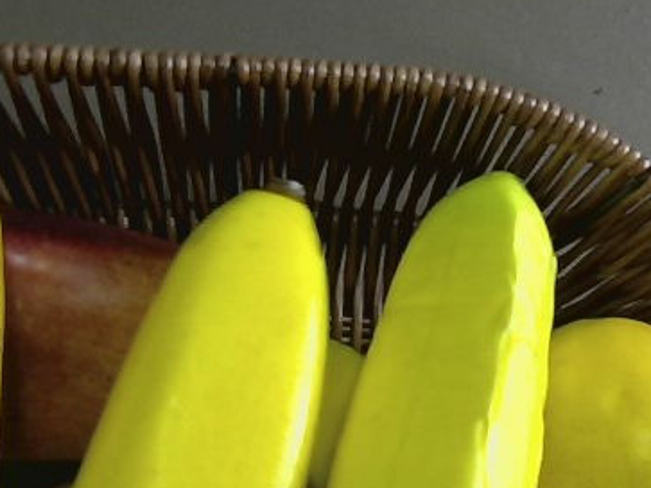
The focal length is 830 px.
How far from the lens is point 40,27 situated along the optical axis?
0.783ft

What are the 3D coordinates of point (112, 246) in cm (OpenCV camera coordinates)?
(-4.7, 0.1, 19.0)

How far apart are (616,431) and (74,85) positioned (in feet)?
0.475

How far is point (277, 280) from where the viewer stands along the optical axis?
15.4cm

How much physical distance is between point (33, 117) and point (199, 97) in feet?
0.134

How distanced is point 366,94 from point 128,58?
0.182 feet

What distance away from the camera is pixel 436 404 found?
0.131 m

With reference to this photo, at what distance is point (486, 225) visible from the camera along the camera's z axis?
0.157 metres

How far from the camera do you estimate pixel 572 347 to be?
0.184 meters

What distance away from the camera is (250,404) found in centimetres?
13.8

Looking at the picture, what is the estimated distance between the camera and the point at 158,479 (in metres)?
0.130

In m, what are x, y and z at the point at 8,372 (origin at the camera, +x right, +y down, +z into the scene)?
(-0.066, 0.027, 0.179)

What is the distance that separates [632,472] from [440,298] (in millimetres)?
65

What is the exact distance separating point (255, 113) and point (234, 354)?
0.081m

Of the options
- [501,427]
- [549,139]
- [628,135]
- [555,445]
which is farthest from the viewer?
[628,135]

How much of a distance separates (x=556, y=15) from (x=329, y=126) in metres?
0.088

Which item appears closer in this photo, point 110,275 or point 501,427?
point 501,427

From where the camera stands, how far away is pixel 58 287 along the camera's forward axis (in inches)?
7.10

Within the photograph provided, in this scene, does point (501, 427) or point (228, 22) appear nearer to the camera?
point (501, 427)

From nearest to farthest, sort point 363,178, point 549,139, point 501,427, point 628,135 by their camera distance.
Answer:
point 501,427 → point 549,139 → point 363,178 → point 628,135

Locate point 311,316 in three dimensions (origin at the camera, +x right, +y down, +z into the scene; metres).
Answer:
(-0.003, 0.013, 0.153)

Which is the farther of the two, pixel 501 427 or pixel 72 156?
pixel 72 156

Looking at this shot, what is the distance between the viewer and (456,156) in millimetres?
218
